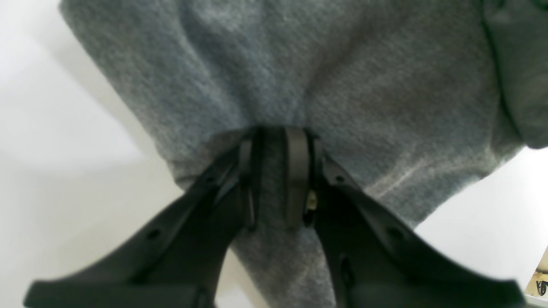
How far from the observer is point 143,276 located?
0.163 ft

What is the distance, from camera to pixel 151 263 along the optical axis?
0.052m

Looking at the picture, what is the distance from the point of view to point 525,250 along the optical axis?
198mm

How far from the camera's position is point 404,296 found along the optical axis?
4.1 centimetres

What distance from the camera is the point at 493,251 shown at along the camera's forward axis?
18.4 centimetres

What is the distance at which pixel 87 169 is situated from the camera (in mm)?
99

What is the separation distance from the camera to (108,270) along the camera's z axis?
0.049 meters
